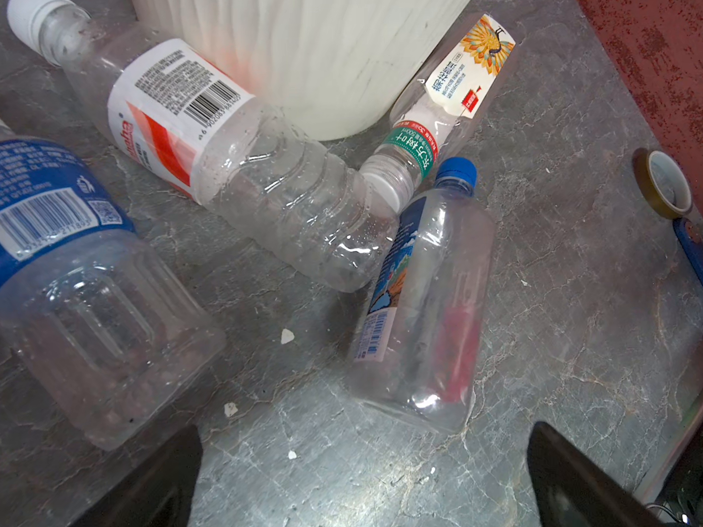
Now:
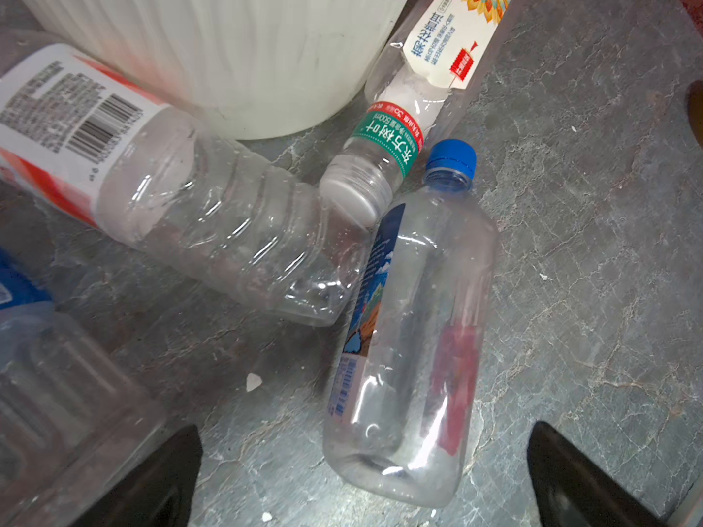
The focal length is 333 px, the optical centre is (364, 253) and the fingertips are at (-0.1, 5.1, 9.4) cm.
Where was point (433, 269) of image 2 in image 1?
[448, 248]
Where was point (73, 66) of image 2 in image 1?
[190, 55]
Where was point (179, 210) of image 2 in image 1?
[263, 172]
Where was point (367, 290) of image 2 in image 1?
[392, 263]
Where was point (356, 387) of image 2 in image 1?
[387, 333]
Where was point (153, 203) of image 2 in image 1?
[244, 164]
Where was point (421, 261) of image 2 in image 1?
[439, 240]
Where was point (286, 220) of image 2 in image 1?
[341, 191]
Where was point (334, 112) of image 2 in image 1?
[364, 128]
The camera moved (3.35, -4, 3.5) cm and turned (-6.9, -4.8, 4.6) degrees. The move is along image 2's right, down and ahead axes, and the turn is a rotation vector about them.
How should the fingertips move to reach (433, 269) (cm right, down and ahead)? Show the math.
Match in image 1: (448, 248)
Lens distortion: small
Without the rotation = (448, 248) rotated by (6.9, 4.8, -4.6) degrees = (477, 199)
Disparity in y = 199 - 269 = -70 px
Pixels from centre = 199 - 253 = -54 px
Depth = (focal length × move down - pixels from centre × move ahead) / disparity = (333 × (-4) - (-54) × 3.5) / (-70) = (-1332 - (-189)) / (-70) = -1143 / (-70) = 16.3 cm
Right of the camera = (x - centre x) × depth / focal length = (433 - 364) × 16.3 / 333 = 3.4 cm
Down from the camera = (y - centre y) × depth / focal length = (269 - 253) × 16.3 / 333 = 0.8 cm
Offset = (right, down, depth) - fingertips = (3.4, 0.8, 16.3) - (-0.1, 5.1, 9.4) = (3.5, -4.3, 6.9) cm
Between the fingers? no
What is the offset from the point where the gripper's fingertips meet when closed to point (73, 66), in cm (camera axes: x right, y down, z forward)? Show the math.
Match in image 1: (190, 55)
Lens distortion: small
Without the rotation = (190, 55) rotated by (6.9, 4.8, -4.6) degrees = (195, 21)
Disparity in x = 195 - 73 = 122 px
Pixels from centre = 195 - 364 = -169 px
Depth = (focal length × move right - pixels from centre × move ahead) / disparity = (333 × 3.35 - (-169) × 3.5) / 122 = (1115.55 - (-591.5)) / 122 = 1707.05 / 122 = 14.0 cm
Right of the camera ≈ -12.3 cm
Down from the camera ≈ -7.4 cm
Offset = (right, down, depth) - fingertips = (-12.3, -7.4, 14.0) - (-0.1, 5.1, 9.4) = (-12.2, -12.5, 4.6) cm
Between the fingers? no
